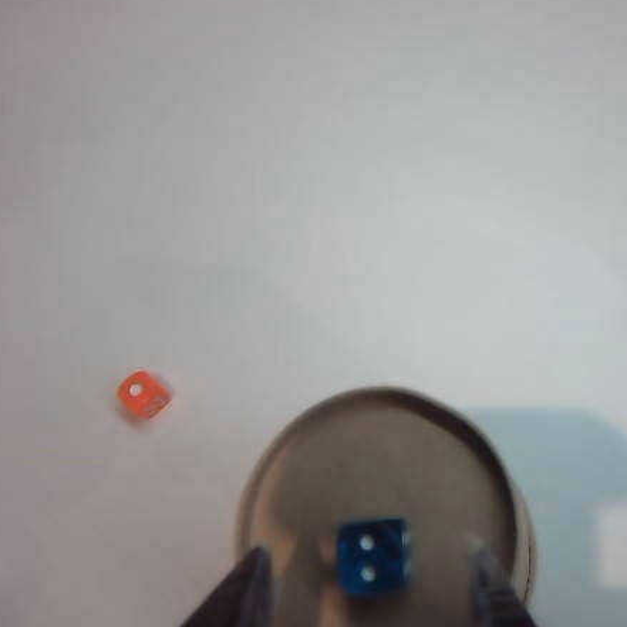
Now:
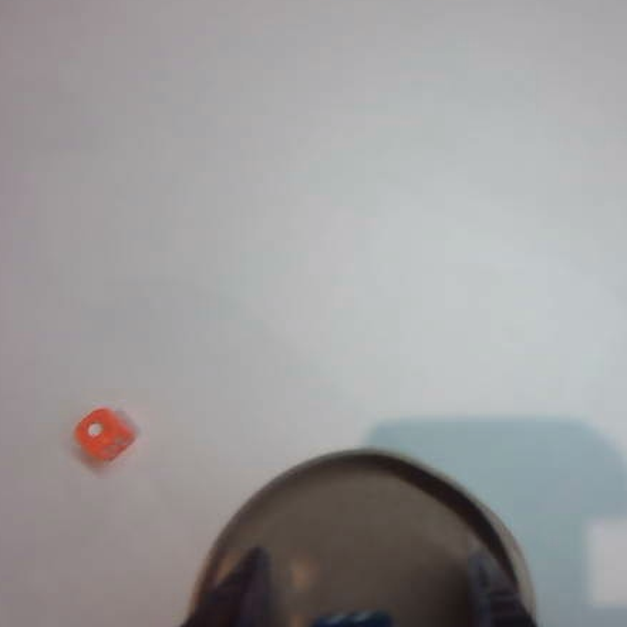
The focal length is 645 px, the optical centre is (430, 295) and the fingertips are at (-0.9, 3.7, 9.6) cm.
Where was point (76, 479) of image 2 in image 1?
[119, 434]
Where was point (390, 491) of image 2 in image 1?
[407, 425]
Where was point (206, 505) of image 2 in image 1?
[238, 455]
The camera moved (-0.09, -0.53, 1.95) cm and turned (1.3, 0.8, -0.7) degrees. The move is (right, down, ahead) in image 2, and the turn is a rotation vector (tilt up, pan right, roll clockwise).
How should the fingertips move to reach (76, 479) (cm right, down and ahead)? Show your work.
In image 1: (119, 434)
Lens distortion: small
Corrected for the turn = (119, 434) rotated by (-1.3, -0.8, 0.7) degrees = (104, 446)
Parallax in y = 446 - 479 = -33 px
Pixels from centre = 446 - 295 = 151 px
Depth = (focal length · move down - pixels from centre · move ahead) / parallax = (645 · (-0.53) - 151 · 1.95) / (-33) = (-341.85 - 294.45) / (-33) = -636.3 / (-33) = 19.3 cm
Right of the camera = (x - centre x) · depth / focal length = (76 - 430) · 19.3 / 645 = -10.6 cm
Down from the camera = (y - centre y) · depth / focal length = (479 - 295) · 19.3 / 645 = 5.5 cm
From the fingertips = (right, down, depth) - fingertips = (-10.6, 5.5, 19.3) - (-0.9, 3.7, 9.6) = (-9.7, 1.8, 9.7) cm
Between the fingers? no
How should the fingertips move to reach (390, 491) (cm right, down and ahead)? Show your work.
In image 1: (407, 425)
Lens distortion: small
Corrected for the turn = (407, 425) rotated by (-1.3, -0.8, 0.7) degrees = (396, 440)
Parallax in y = 440 - 491 = -51 px
Pixels from centre = 440 - 295 = 145 px
Depth = (focal length · move down - pixels from centre · move ahead) / parallax = (645 · (-0.53) - 145 · 1.95) / (-51) = (-341.85 - 282.75) / (-51) = -624.6 / (-51) = 12.2 cm
Right of the camera = (x - centre x) · depth / focal length = (390 - 430) · 12.2 / 645 = -0.8 cm
Down from the camera = (y - centre y) · depth / focal length = (491 - 295) · 12.2 / 645 = 3.7 cm
From the fingertips = (right, down, depth) - fingertips = (-0.8, 3.7, 12.2) - (-0.9, 3.7, 9.6) = (0.1, 0.0, 2.6) cm
Between the fingers? no
